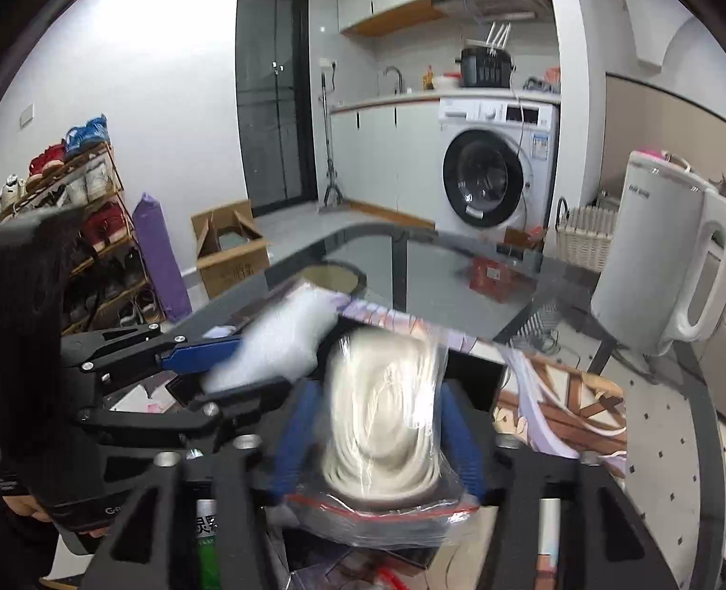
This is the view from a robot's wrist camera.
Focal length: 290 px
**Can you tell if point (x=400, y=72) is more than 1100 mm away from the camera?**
Yes

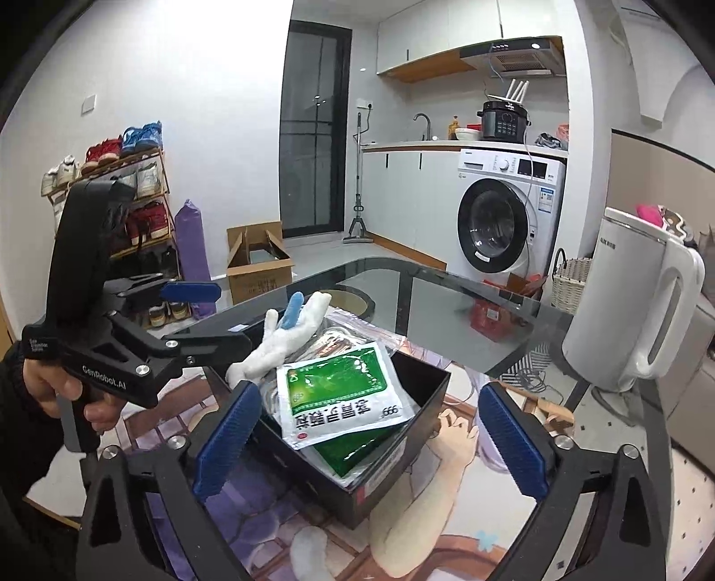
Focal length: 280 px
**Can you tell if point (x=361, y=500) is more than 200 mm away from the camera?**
No

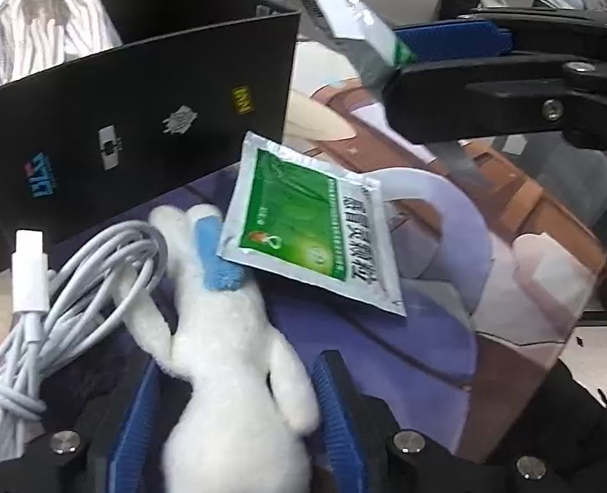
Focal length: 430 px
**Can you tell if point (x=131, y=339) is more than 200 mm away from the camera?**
No

